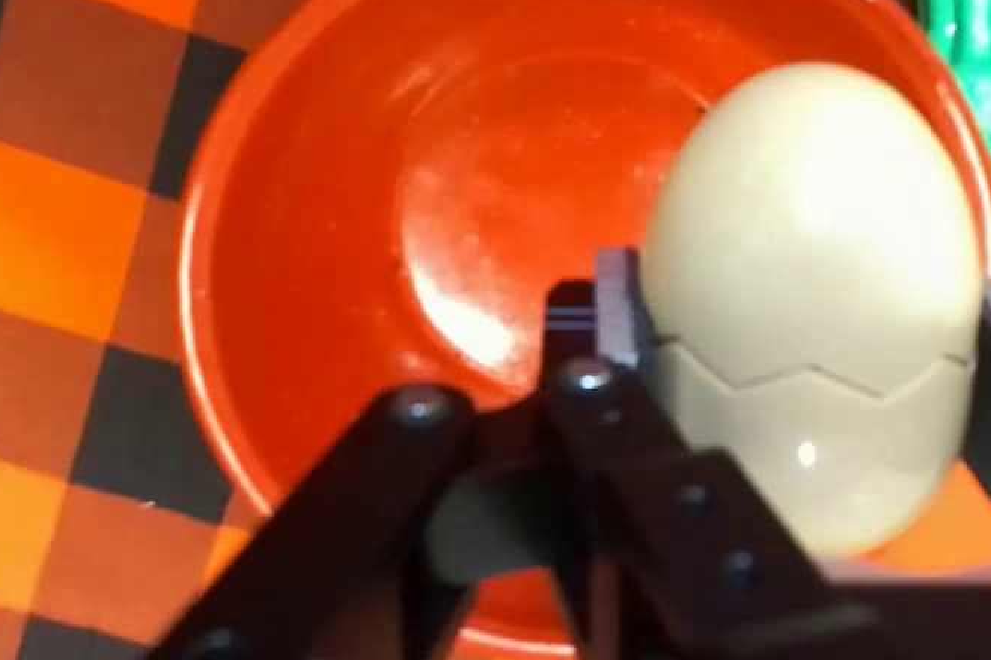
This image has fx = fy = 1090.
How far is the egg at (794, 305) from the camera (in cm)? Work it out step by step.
True span ≈ 4.3 cm
Edge pixels: (643, 289), (977, 326)
Span in the image = √((977 - 643)² + (326 - 289)²) = 336 px
Distance = focal length · true span / span in the image = 1090 · 4.3 / 336 = 13.9 cm
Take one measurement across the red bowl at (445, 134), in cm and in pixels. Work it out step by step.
True span ≈ 14.3 cm
Edge pixels: (180, 271), (918, 30)
Span in the image = √((918 - 180)² + (271 - 30)²) = 776 px
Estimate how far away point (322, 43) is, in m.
0.20
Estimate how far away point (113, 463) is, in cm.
27.1
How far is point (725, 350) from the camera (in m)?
0.14
